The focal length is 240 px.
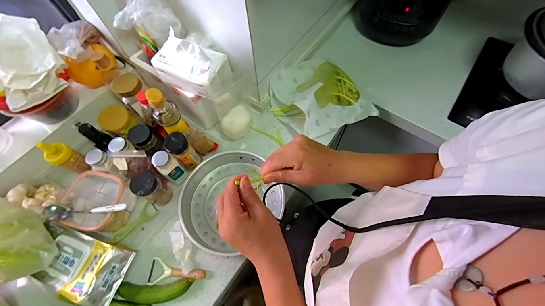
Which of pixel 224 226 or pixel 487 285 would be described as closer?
pixel 487 285

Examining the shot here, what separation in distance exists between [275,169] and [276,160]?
13mm

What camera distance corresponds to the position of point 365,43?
90.4 centimetres

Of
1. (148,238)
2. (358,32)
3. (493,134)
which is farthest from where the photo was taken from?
(358,32)

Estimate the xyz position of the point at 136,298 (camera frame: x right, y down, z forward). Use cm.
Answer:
(-30.2, 32.5, 53.0)

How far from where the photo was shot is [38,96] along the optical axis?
55.2 centimetres

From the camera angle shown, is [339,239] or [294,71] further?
[294,71]

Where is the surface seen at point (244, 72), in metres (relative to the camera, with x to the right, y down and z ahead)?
(-0.082, -0.233, 0.687)

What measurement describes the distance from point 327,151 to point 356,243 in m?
0.126

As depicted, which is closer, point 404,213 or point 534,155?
point 534,155

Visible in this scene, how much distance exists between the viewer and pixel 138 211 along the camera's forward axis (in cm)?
63.8

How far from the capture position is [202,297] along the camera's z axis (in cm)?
55.3

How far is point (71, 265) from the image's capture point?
50.1 cm

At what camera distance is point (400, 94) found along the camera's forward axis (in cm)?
79.3

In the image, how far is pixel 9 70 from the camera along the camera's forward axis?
1.717 ft

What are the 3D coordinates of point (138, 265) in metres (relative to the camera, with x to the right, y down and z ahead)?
(-0.332, 0.279, 0.589)

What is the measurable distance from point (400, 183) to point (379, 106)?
48.3 cm

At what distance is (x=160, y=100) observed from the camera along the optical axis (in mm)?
519

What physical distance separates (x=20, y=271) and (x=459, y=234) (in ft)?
2.302

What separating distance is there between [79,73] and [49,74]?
10.9cm

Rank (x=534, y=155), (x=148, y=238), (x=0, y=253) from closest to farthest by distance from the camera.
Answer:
(x=534, y=155)
(x=0, y=253)
(x=148, y=238)

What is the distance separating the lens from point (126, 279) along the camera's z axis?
0.579 metres

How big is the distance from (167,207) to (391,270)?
0.577 meters
